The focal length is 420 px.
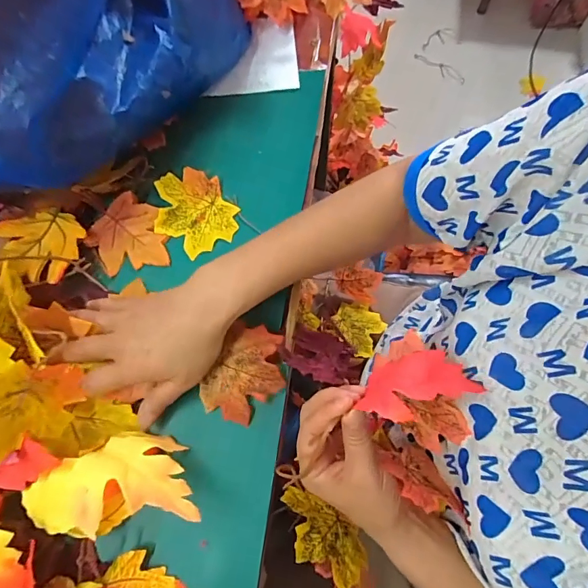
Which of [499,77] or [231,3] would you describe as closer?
[231,3]

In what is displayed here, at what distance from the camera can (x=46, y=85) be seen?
321 millimetres

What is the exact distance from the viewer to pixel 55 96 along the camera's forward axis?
326 millimetres

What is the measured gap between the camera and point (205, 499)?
40.2 cm

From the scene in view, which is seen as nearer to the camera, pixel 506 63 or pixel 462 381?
pixel 462 381

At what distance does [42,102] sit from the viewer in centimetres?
32.1

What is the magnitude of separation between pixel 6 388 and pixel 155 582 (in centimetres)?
19.4

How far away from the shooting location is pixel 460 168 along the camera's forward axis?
306mm

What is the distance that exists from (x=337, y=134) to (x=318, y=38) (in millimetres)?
274

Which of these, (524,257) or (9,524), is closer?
(524,257)

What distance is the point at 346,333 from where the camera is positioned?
59.1cm

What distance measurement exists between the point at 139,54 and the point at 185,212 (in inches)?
5.88

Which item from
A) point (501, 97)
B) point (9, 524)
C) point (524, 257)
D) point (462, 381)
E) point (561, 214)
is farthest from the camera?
point (501, 97)

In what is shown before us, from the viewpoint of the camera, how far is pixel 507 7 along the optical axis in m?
1.592

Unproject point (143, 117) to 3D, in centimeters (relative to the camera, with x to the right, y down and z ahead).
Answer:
(-14.1, -16.5, 40.1)

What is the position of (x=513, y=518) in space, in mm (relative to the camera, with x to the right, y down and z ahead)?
(144, 147, 273)

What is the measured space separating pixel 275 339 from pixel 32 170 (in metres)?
0.242

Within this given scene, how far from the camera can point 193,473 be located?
409mm

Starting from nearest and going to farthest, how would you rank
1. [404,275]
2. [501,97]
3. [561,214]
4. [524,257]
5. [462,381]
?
[561,214] < [524,257] < [462,381] < [404,275] < [501,97]

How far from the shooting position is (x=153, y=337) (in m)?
0.349

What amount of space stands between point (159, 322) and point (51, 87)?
7.63 inches

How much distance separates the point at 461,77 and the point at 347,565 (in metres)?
1.547

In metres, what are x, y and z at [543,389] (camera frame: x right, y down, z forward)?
(0.156, 0.060, 0.260)
